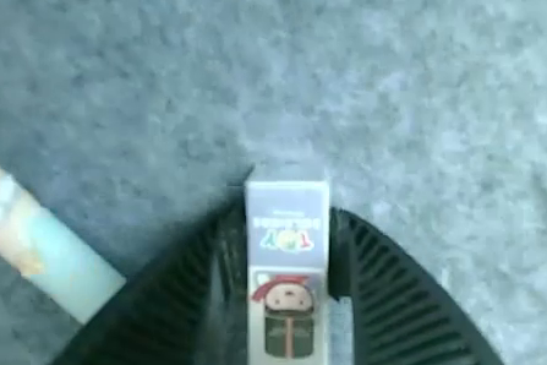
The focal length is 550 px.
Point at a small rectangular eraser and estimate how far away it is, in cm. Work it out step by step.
Pixel: (286, 252)
Edge pixels: (247, 293), (326, 293)
Apparent span = 326 - 247 = 79 px
Real span ≈ 1.6 cm
Depth = focal length * real span / apparent span = 550 * 1.6 / 79 = 11.1 cm
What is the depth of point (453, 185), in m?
0.118
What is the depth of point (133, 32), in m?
0.107
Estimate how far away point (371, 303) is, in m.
0.095
